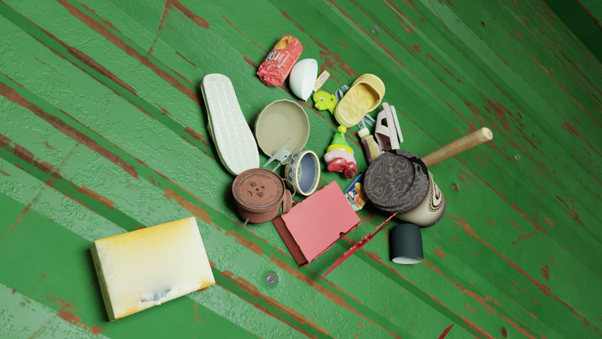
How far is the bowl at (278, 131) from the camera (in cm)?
110.2
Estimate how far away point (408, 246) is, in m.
1.173
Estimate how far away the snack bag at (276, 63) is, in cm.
119.7
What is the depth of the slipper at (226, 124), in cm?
104.4
